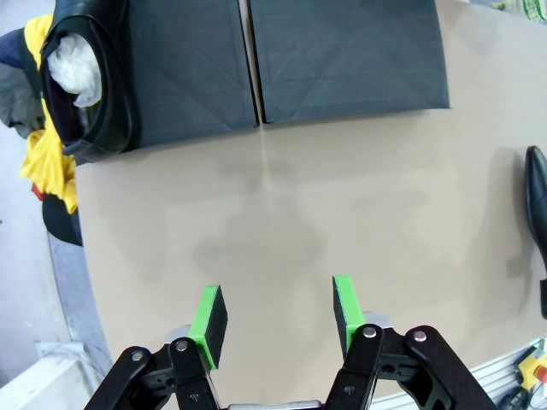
From the viewpoint of this photo, the black stand at (342, 51) is 288 mm away.
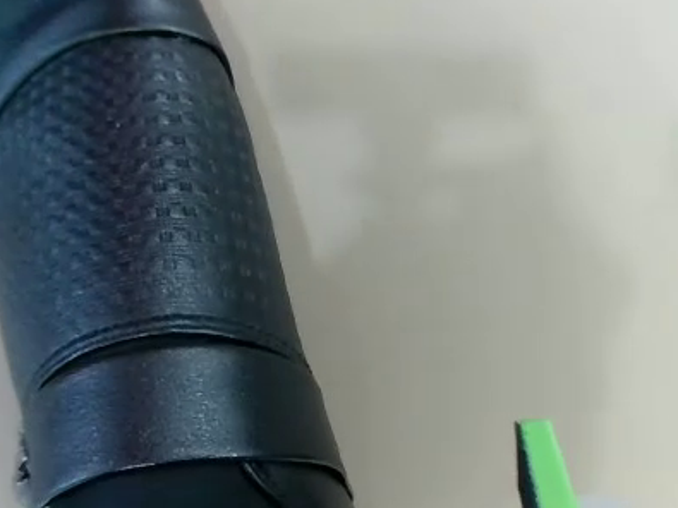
From the viewpoint of this photo, the table at (618, 124) is 189 mm away.
